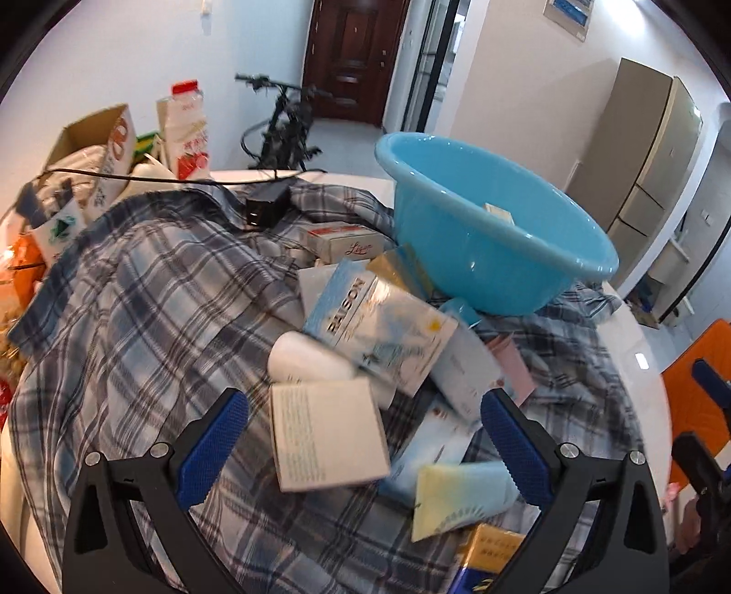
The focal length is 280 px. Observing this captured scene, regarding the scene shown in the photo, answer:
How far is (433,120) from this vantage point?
2.135 m

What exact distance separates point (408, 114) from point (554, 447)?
3.179 metres

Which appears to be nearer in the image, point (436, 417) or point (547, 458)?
point (547, 458)

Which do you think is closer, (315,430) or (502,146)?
(315,430)

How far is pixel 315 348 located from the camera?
186 millimetres

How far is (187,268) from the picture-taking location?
0.205 meters

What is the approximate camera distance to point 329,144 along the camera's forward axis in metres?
2.645

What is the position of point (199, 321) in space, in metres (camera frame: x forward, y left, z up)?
(0.191, 0.129, -0.010)

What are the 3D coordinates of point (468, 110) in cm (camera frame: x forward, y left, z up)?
(113.7, -54.0, 104.8)

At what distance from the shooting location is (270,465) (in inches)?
5.77

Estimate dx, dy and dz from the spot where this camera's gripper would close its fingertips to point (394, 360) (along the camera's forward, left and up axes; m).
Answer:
(0.045, -0.018, 0.002)

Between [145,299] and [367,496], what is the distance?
0.222 m

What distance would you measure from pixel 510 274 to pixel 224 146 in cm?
165.9

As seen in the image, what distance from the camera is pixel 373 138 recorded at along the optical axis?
3062mm

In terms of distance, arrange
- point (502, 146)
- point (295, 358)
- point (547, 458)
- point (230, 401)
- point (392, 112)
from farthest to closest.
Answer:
point (392, 112)
point (502, 146)
point (295, 358)
point (230, 401)
point (547, 458)

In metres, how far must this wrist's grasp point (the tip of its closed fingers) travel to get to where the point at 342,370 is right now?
0.053

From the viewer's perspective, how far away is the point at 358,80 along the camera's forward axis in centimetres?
286.2

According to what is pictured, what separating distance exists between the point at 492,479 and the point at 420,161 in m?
0.365

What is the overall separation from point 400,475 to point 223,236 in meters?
0.255

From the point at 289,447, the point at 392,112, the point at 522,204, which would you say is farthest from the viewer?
the point at 392,112

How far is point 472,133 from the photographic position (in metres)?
1.243

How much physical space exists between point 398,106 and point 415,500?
361.3 cm

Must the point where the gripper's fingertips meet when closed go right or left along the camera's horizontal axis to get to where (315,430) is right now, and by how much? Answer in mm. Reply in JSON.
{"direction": "left", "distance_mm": 25}

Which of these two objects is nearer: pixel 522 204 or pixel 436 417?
pixel 436 417

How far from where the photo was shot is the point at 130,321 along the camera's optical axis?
0.154 m

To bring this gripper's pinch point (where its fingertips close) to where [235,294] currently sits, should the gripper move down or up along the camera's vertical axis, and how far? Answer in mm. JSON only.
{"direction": "up", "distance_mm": 47}

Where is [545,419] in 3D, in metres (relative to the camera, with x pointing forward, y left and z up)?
(0.216, -0.174, -0.107)
